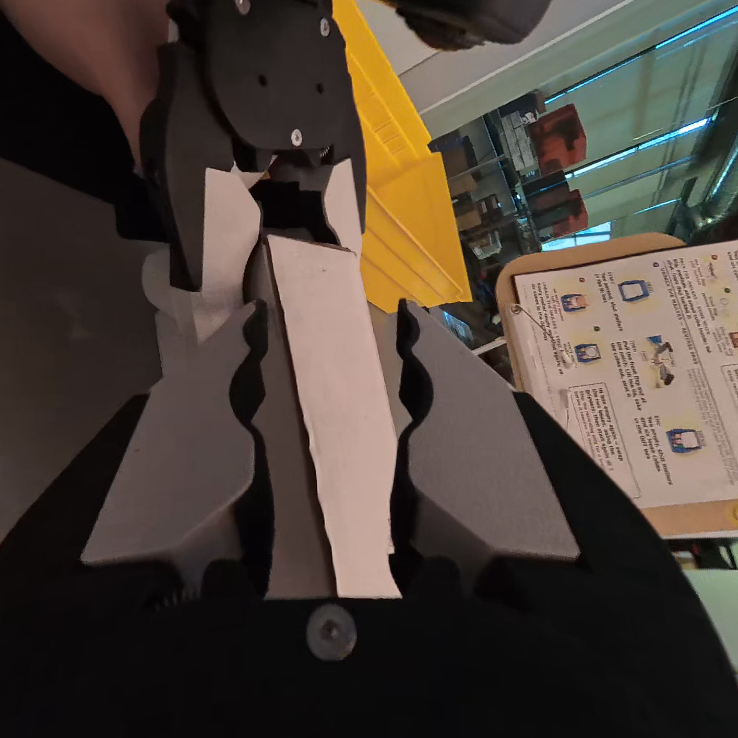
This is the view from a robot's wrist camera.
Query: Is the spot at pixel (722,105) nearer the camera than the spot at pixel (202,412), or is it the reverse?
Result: Should be the spot at pixel (202,412).
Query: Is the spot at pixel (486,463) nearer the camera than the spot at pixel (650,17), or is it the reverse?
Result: Should be the spot at pixel (486,463).
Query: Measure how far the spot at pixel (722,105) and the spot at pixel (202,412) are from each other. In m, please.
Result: That's roughly 6.189 m.
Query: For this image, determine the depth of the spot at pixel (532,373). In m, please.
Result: I'd estimate 0.510 m.
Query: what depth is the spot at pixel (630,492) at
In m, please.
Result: About 0.492 m from the camera.
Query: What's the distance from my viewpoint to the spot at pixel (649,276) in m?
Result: Somewhere near 0.529 m.
